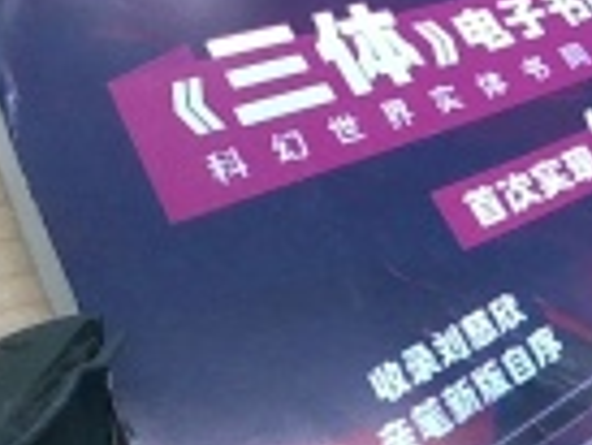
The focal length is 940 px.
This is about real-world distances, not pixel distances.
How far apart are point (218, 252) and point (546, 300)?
4.6cm

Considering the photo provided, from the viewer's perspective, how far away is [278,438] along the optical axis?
106mm

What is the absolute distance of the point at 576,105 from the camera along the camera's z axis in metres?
0.155

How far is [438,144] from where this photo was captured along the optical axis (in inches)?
5.54

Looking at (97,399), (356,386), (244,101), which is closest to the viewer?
(97,399)

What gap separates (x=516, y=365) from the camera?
12.1 cm

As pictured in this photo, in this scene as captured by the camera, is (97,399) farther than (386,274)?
No

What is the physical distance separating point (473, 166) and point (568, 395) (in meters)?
0.038

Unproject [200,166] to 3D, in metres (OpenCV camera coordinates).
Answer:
(-0.012, -0.007, 0.126)

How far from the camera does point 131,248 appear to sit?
11.5cm

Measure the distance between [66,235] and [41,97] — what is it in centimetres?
2.2

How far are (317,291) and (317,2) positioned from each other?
0.179 feet

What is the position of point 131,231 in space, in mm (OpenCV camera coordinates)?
(-20, 1, 117)

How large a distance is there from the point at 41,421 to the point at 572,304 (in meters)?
0.080

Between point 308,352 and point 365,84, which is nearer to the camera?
point 308,352

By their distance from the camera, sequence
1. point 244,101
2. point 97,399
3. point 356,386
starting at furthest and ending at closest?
1. point 244,101
2. point 356,386
3. point 97,399

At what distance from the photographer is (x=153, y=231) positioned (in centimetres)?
11.8

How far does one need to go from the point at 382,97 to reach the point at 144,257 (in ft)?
0.158

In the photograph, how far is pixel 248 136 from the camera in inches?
5.18

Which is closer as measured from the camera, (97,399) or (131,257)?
(97,399)

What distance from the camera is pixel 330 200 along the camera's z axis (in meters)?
0.129

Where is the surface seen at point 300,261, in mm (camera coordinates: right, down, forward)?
(1, 5, 121)

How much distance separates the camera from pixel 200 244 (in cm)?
11.8
